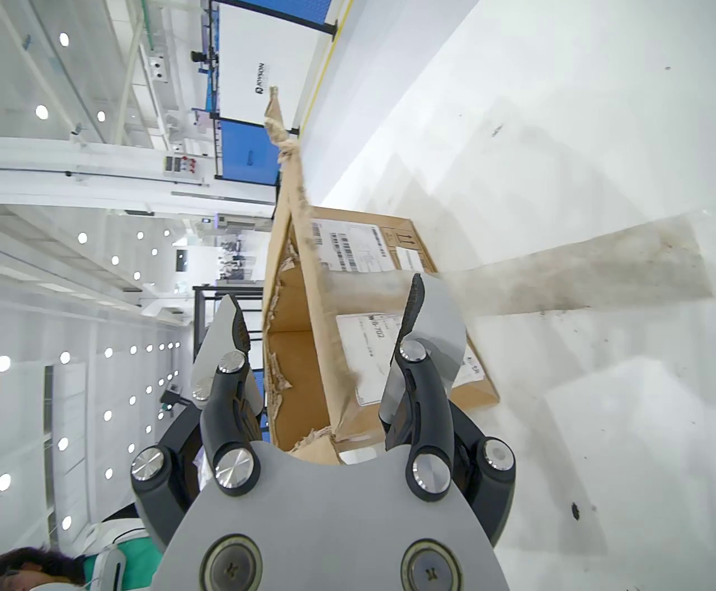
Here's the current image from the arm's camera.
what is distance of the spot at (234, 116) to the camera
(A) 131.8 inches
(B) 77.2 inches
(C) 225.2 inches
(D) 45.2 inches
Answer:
(A) 131.8 inches
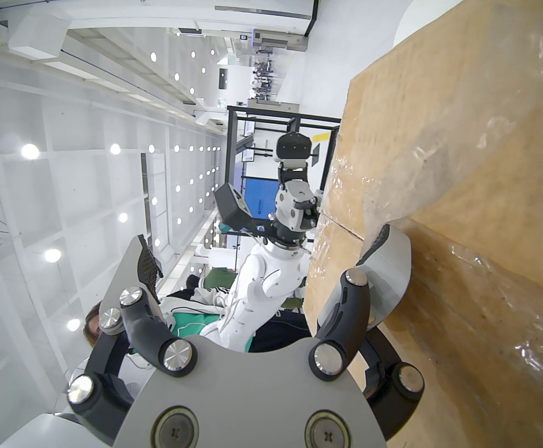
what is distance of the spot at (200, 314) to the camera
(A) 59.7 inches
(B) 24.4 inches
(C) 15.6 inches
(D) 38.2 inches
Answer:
(D) 38.2 inches
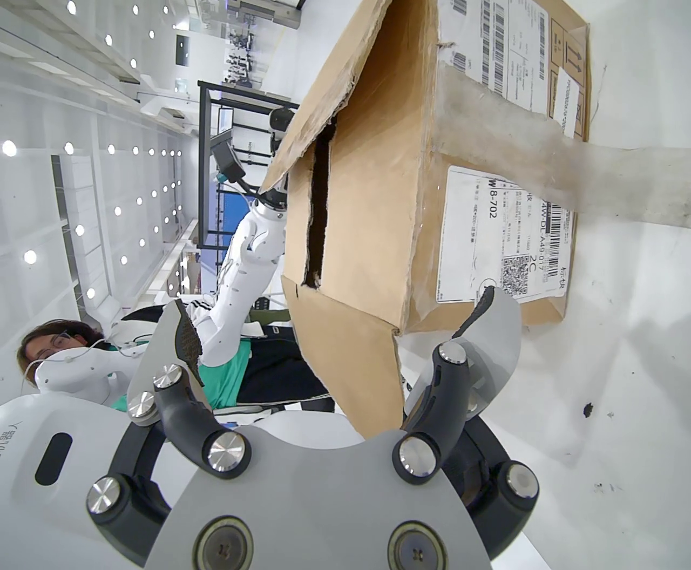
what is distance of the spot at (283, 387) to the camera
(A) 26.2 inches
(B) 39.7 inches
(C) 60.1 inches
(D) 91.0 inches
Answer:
(B) 39.7 inches
